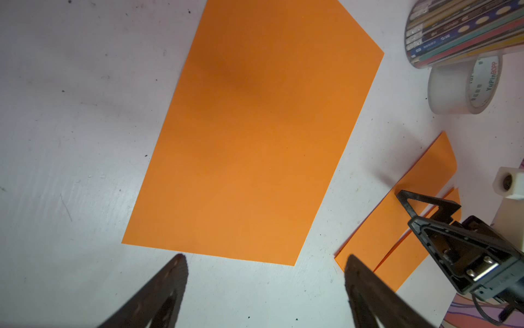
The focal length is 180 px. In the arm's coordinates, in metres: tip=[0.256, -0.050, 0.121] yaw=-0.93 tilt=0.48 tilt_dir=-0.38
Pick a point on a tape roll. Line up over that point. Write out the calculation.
Tape roll: at (463, 83)
Where the gripper would land: (220, 190)
Error right in the picture ≈ 0.339 m
Error up in the picture ≈ 0.112 m
Picture right, in the arm's axes = (cos(yaw), sin(yaw)) = (cos(-0.93), sin(-0.93)) = (0.598, -0.802)
Picture up, in the arm's axes = (-sin(yaw), cos(yaw)) = (0.802, 0.598)
Move = error right × picture right + error up × picture up = 0.339 × (0.598, -0.802) + 0.112 × (0.802, 0.598) = (0.293, -0.205) m
New position = tip + move = (0.256, -0.050) + (0.293, -0.205) = (0.549, -0.255) m
Distance to move = √(0.293² + (-0.205)²) = 0.358 m
Lined up before moving (within 0.02 m)? 0.358 ≥ 0.02, so no
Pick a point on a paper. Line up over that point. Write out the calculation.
Paper: at (406, 256)
Where the gripper would land: (220, 190)
Error right in the picture ≈ 0.373 m
Error up in the picture ≈ -0.197 m
Picture right, in the arm's axes = (cos(yaw), sin(yaw)) = (cos(-0.93), sin(-0.93)) = (0.598, -0.802)
Picture up, in the arm's axes = (-sin(yaw), cos(yaw)) = (0.802, 0.598)
Move = error right × picture right + error up × picture up = 0.373 × (0.598, -0.802) + (-0.197) × (0.802, 0.598) = (0.065, -0.417) m
New position = tip + move = (0.256, -0.050) + (0.065, -0.417) = (0.321, -0.467) m
Distance to move = √(0.065² + (-0.417)²) = 0.422 m
Lined up before moving (within 0.02 m)? 0.422 ≥ 0.02, so no
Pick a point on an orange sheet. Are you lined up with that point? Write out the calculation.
Orange sheet: at (282, 63)
Where the gripper would land: (220, 190)
Error right in the picture ≈ 0.070 m
Error up in the picture ≈ 0.121 m
Picture right, in the arm's axes = (cos(yaw), sin(yaw)) = (cos(-0.93), sin(-0.93)) = (0.598, -0.802)
Picture up, in the arm's axes = (-sin(yaw), cos(yaw)) = (0.802, 0.598)
Move = error right × picture right + error up × picture up = 0.070 × (0.598, -0.802) + 0.121 × (0.802, 0.598) = (0.139, 0.016) m
New position = tip + move = (0.256, -0.050) + (0.139, 0.016) = (0.395, -0.034) m
Distance to move = √(0.139² + 0.016²) = 0.140 m
Lined up (within 0.02 m)? 0.140 ≥ 0.02, so no
